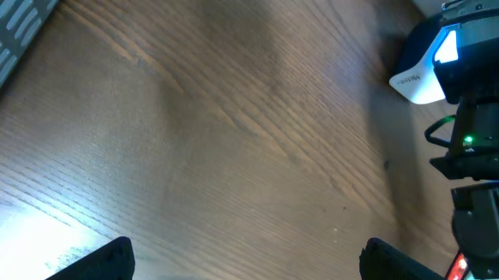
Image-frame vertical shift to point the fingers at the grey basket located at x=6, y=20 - up
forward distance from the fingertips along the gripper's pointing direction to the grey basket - 14 centimetres
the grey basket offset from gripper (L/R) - 17 centimetres to the left
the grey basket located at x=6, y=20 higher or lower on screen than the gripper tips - higher
